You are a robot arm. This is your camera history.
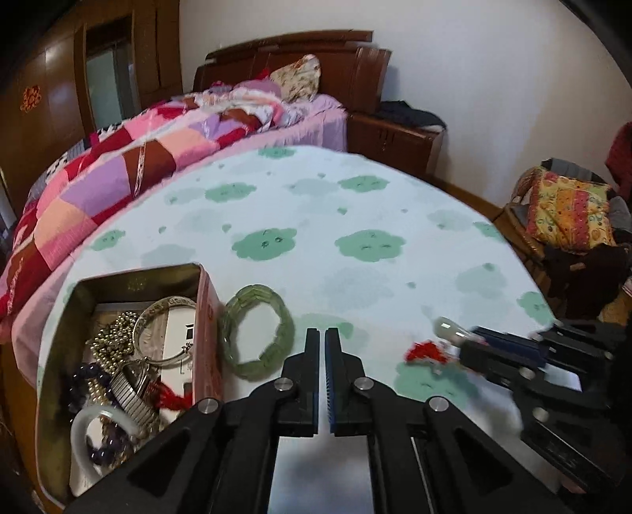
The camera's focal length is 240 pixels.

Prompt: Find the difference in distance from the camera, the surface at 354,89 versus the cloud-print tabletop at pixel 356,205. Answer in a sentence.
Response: Depth difference is 89.8 cm.

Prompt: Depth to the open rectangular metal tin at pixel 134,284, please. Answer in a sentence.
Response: The open rectangular metal tin at pixel 134,284 sits about 16.7 cm away.

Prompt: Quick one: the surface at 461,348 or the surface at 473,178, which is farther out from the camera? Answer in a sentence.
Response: I'd go with the surface at 473,178.

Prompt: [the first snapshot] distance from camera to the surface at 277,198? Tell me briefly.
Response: 29.4 cm from the camera.

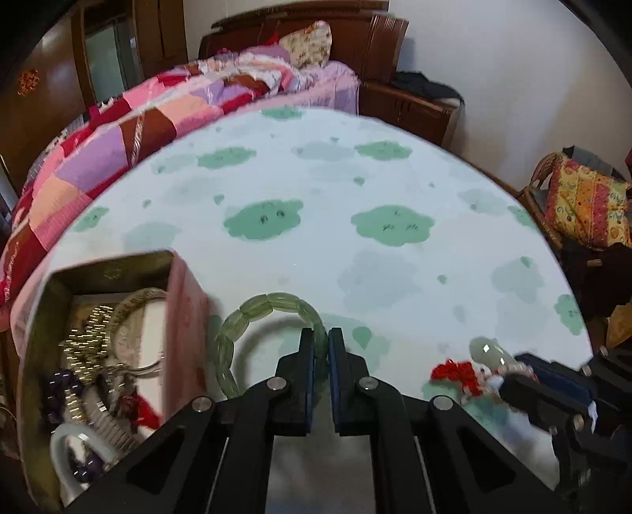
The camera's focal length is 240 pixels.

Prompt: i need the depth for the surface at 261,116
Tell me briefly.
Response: Approximately 30.0 cm.

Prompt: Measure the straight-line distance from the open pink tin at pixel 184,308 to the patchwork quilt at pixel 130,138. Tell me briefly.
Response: Best guess: 75.3 cm.

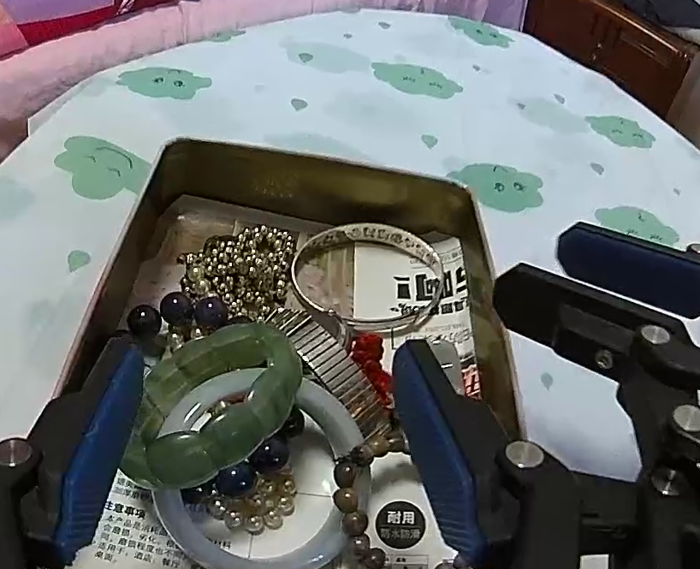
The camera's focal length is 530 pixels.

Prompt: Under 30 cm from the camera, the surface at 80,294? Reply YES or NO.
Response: YES

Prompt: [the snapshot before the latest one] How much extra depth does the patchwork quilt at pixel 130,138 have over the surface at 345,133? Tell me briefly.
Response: Close to 21.0 cm.

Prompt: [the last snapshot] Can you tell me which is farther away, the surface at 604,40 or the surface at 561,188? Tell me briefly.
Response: the surface at 604,40

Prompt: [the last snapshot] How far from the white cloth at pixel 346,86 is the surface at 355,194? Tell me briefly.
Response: Around 14.5 cm, point to point.

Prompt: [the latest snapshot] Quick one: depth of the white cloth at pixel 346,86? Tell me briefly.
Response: Depth: 36.3 cm.

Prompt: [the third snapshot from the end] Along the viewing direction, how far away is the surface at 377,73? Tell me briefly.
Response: About 107.1 cm from the camera.

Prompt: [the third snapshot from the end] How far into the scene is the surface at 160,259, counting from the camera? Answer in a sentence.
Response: It's 22.5 cm away.

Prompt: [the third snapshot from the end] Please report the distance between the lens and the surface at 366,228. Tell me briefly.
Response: 26.1 cm from the camera.

